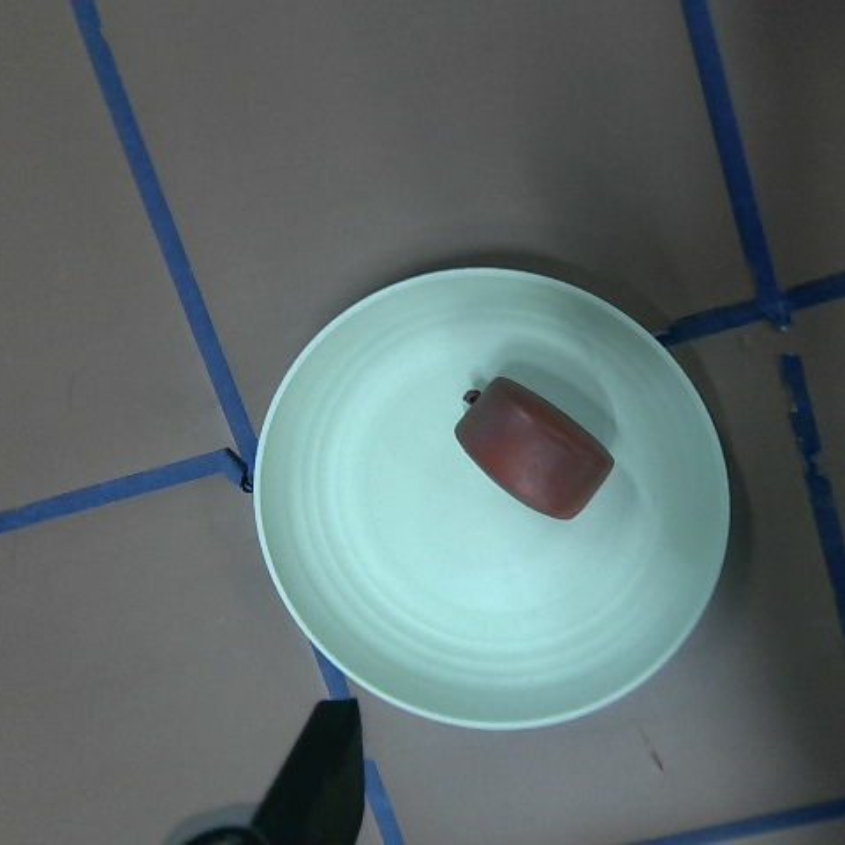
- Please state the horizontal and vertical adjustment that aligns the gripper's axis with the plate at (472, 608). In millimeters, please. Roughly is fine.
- 46 millimeters to the left and 51 millimeters down
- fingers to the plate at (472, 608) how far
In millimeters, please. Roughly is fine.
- roughly 222 millimeters
